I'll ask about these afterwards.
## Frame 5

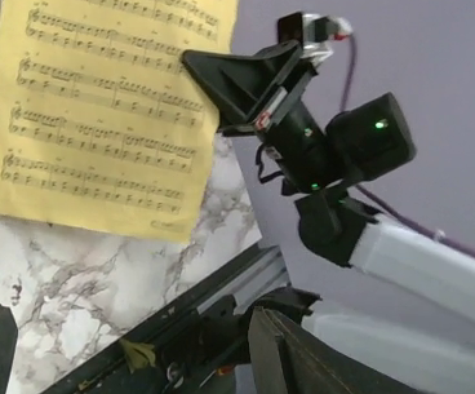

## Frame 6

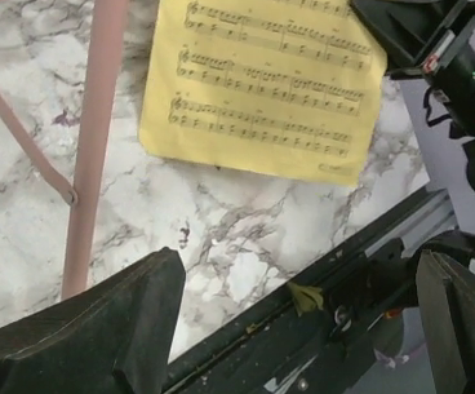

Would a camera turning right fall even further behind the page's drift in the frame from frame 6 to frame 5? yes
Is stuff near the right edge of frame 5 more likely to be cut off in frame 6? yes
